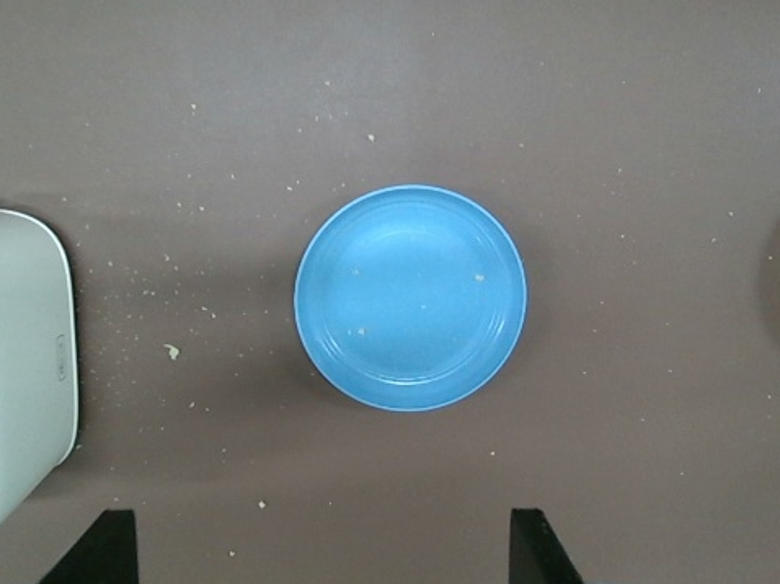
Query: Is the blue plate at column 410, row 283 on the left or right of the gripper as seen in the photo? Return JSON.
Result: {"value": "right"}
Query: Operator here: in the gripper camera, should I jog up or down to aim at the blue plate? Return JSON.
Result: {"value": "up"}
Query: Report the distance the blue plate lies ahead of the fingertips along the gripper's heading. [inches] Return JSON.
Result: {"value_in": 15.5}
